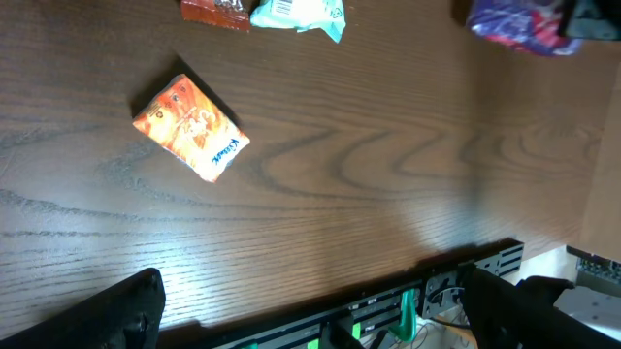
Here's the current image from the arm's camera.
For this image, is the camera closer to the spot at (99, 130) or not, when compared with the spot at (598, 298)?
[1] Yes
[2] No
[1] Yes
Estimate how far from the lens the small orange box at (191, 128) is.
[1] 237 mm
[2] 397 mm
[1] 237 mm
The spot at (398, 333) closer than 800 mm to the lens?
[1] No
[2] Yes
[2] Yes
